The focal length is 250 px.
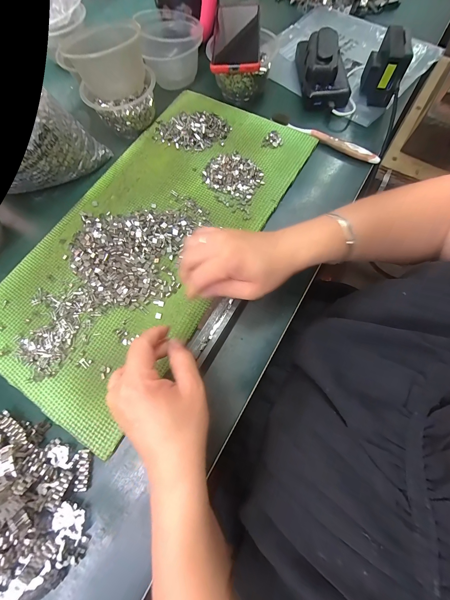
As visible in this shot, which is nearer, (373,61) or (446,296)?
(446,296)

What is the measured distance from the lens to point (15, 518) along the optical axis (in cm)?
22.2

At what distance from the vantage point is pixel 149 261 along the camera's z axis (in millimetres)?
333

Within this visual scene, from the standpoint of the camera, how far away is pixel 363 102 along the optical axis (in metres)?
0.433

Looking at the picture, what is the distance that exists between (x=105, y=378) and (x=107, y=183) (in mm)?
295

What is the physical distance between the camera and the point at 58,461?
0.844 ft

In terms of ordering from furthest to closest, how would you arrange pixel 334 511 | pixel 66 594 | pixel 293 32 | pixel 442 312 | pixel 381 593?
pixel 293 32
pixel 66 594
pixel 442 312
pixel 334 511
pixel 381 593

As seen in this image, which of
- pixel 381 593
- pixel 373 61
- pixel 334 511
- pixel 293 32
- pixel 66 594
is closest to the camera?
pixel 381 593

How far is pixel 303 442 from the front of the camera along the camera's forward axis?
0.575 feet

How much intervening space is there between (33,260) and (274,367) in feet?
1.163

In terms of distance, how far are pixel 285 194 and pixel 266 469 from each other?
0.344 meters

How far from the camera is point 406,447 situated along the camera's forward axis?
14.4 cm

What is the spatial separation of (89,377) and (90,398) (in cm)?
2.3

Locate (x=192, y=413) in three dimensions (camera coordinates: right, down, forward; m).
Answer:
(-0.025, 0.088, 0.194)

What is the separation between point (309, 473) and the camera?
16.4 centimetres

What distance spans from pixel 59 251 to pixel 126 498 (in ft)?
1.037

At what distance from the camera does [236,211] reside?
356 millimetres

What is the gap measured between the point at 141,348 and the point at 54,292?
20.3 centimetres

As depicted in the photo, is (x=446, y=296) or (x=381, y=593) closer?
(x=381, y=593)

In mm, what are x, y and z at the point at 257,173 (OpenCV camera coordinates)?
(49, -190, 373)

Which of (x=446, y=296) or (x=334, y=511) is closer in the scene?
(x=334, y=511)

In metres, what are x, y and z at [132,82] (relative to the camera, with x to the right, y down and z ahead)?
(-0.144, -0.339, 0.388)

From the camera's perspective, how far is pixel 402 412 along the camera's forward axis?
15.2 cm
